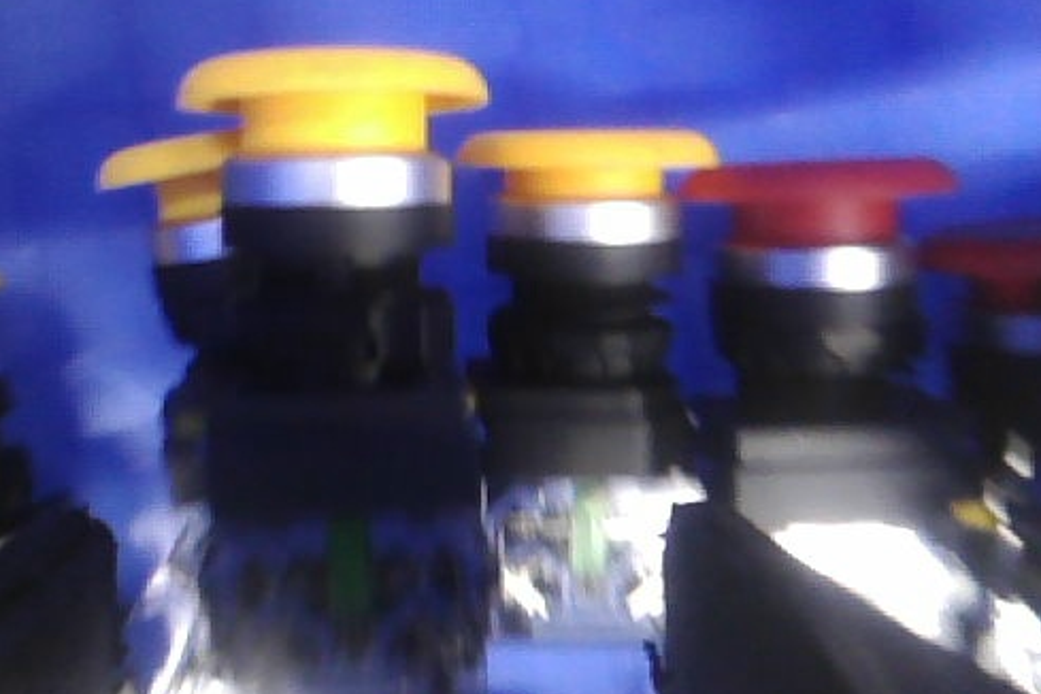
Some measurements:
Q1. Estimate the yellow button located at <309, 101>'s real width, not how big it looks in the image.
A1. 1.2 cm

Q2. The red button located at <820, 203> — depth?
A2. 14.1 cm

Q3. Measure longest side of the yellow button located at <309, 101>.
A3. 4.0 cm

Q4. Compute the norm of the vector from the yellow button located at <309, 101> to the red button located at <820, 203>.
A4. 7.0 cm

